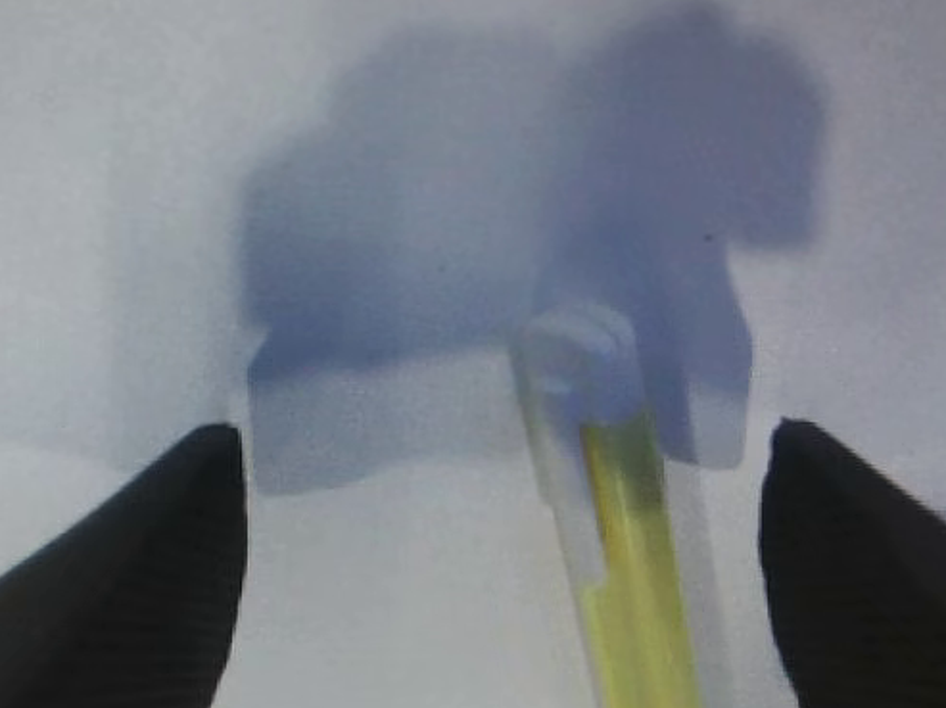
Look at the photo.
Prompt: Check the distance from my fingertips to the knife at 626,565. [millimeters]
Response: 19 millimeters away.

